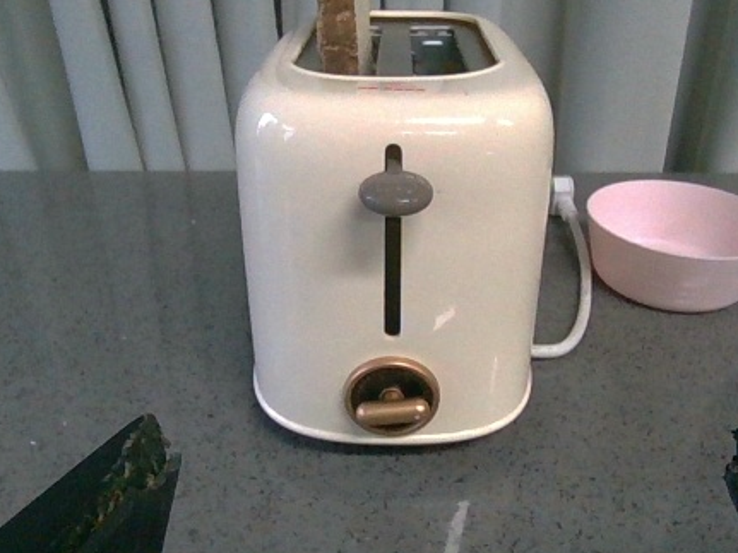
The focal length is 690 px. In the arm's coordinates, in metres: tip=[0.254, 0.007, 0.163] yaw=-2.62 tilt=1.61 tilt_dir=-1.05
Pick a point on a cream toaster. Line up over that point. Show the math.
Cream toaster: at (396, 226)
Where the gripper would land: below the picture
Error right in the picture ≈ -0.002 m
Error up in the picture ≈ 0.136 m
Picture right, in the arm's axes = (cos(yaw), sin(yaw)) = (cos(-2.62), sin(-2.62)) = (-0.867, -0.498)
Picture up, in the arm's axes = (-sin(yaw), cos(yaw)) = (0.498, -0.867)
Move = error right × picture right + error up × picture up = -0.002 × (-0.867, -0.498) + 0.136 × (0.498, -0.867) = (0.069, -0.117) m
Target = tip + move = (0.254, 0.007) + (0.069, -0.117) = (0.323, -0.110) m
Length of the move = √(0.069² + (-0.117)²) = 0.136 m
Lined up to begin with (within 0.02 m)? 0.136 ≥ 0.02, so no
